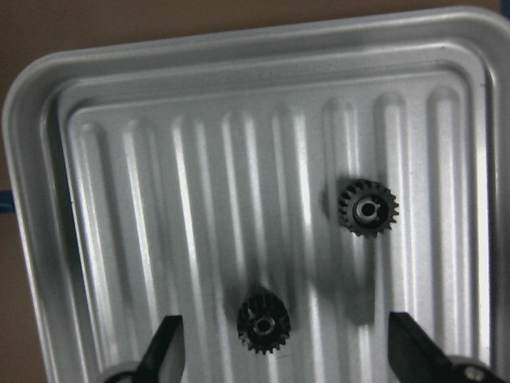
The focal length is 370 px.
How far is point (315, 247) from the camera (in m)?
0.154
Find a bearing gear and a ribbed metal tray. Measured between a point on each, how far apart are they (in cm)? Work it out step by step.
Bearing gear: at (367, 205), depth ≈ 14.2 cm
Ribbed metal tray: at (181, 165), depth ≈ 15.4 cm
Gap in the image plane ≈ 7.6 cm
Depth gap = 15.4 - 14.2 = 1.2 cm
Straight-line distance = √(gap in the image plane² + depth gap²) = √(7.6² + 1.2²) = 7.7 cm
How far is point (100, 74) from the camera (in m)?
0.150
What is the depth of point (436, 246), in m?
0.150
